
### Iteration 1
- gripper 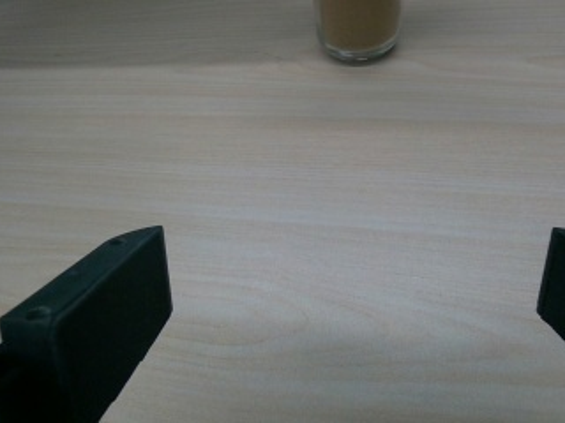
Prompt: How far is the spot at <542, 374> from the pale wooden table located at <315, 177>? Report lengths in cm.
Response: From the spot at <542, 374> to the pale wooden table located at <315, 177> it is 12.1 centimeters.

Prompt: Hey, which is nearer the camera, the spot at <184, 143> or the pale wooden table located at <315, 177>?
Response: Of the spot at <184, 143> and the pale wooden table located at <315, 177>, the lower depth value goes to the pale wooden table located at <315, 177>.


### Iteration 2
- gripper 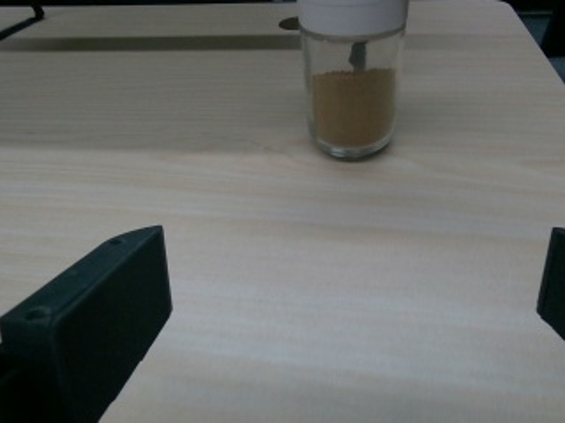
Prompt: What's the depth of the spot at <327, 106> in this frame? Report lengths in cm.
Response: Relative to the camera, the spot at <327, 106> sits at a depth of 21.7 centimeters.

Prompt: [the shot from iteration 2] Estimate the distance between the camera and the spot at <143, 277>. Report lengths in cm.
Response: From where the picture was taken, the spot at <143, 277> is about 8.1 centimeters away.

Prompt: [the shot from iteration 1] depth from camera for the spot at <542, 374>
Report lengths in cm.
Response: From the look of it, the spot at <542, 374> is 11.5 centimeters from the camera.


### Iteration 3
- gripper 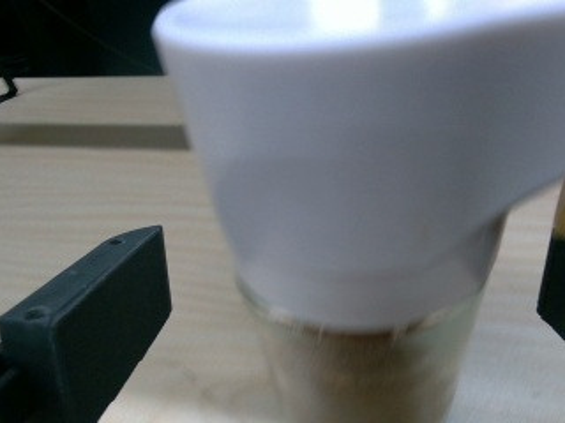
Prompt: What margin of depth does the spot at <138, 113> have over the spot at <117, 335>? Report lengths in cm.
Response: The distance from the camera to the spot at <138, 113> exceeds that to the spot at <117, 335> by 26.2 centimeters.

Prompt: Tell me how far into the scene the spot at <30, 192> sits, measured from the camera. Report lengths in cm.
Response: The spot at <30, 192> appears at a camera distance of 24.7 centimeters.


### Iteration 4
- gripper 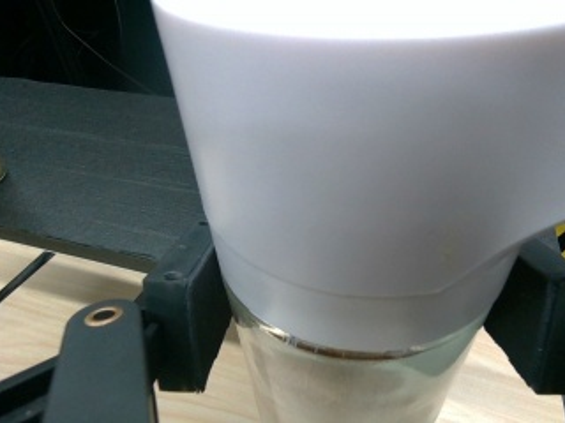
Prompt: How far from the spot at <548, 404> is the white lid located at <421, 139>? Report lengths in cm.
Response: Going straight from the white lid located at <421, 139> to the spot at <548, 404> covers 39.2 centimeters.

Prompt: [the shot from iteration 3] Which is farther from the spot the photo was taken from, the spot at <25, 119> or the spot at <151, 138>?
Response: Of the spot at <25, 119> and the spot at <151, 138>, the one farther from the camera is the spot at <25, 119>.

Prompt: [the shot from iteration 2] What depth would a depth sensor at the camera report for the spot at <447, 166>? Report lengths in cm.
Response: The photo places the spot at <447, 166> at a depth of 22.0 centimeters.

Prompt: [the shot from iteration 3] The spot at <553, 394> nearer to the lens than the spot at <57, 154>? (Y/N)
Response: Y.

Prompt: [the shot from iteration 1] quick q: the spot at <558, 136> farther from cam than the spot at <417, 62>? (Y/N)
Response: N.

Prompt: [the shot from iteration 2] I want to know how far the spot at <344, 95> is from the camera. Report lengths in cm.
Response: The spot at <344, 95> lies at roughly 20.8 centimeters from the camera.

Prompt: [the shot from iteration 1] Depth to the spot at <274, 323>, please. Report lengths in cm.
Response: From the lens, the spot at <274, 323> is about 14.3 centimeters away.

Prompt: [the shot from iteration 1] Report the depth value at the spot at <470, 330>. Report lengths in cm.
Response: The spot at <470, 330> sits 12.8 centimeters from the camera.

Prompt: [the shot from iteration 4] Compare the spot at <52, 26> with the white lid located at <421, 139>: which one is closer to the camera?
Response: Looking at the spot at <52, 26> and the white lid located at <421, 139>, what sits nearer the lens is the white lid located at <421, 139>.

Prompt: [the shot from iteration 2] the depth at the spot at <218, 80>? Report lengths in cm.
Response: The spot at <218, 80> sits 33.9 centimeters from the camera.

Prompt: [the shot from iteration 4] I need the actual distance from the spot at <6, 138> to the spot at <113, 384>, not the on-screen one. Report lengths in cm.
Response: Measured in 3D, the distance from the spot at <6, 138> to the spot at <113, 384> is 34.1 centimeters.

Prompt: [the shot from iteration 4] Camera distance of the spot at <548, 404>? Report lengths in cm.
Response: Looking through the camera, the spot at <548, 404> is about 31.4 centimeters away.

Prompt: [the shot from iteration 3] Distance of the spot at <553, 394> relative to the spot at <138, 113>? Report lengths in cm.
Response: The distance of the spot at <138, 113> from the spot at <553, 394> is about 33.3 centimeters.

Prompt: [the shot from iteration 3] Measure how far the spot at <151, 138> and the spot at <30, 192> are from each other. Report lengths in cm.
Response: The Euclidean distance from the spot at <151, 138> to the spot at <30, 192> measures 8.3 centimeters.

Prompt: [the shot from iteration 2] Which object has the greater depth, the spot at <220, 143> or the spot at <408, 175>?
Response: As for the spot at <220, 143> and the spot at <408, 175>, the farther away is the spot at <220, 143>.

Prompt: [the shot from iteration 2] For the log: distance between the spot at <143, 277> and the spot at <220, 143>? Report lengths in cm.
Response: A straight line from the spot at <143, 277> to the spot at <220, 143> would be 19.4 centimeters long.

